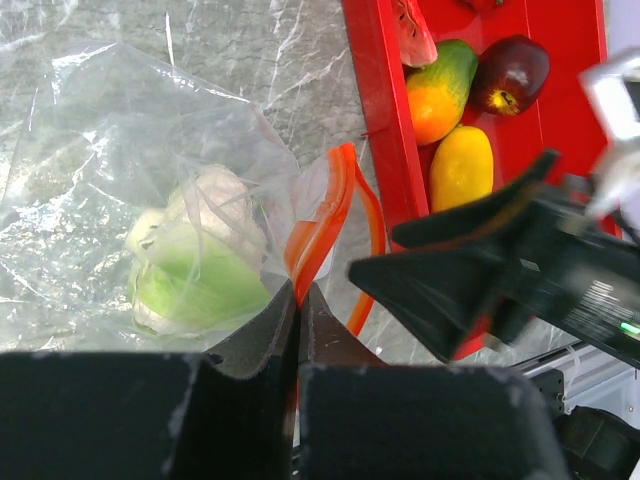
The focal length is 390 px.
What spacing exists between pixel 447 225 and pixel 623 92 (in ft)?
0.415

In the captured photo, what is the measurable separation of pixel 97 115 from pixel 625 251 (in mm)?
344

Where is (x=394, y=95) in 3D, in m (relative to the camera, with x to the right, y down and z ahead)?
(0.060, -0.116, 0.308)

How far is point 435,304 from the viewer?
8.32 inches

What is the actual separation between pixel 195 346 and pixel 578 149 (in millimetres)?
447

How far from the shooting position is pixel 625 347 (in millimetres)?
189

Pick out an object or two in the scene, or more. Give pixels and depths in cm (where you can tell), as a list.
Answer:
- white-green cauliflower (201,260): 24.5 cm
- orange-red zipper (325,214)
- clear zip-top bag (111,131)

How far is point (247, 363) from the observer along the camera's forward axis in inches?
2.85

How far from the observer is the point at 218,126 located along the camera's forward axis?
32.7 centimetres

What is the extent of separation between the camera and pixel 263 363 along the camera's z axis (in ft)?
0.232

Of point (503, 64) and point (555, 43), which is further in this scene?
point (555, 43)

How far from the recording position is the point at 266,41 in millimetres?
339

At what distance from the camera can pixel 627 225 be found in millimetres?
192

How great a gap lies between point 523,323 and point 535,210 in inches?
2.55

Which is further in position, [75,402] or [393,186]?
[393,186]

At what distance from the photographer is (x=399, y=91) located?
310 millimetres

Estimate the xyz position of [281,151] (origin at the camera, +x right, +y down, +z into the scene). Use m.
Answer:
(-0.033, -0.082, 0.352)

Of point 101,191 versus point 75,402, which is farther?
point 101,191
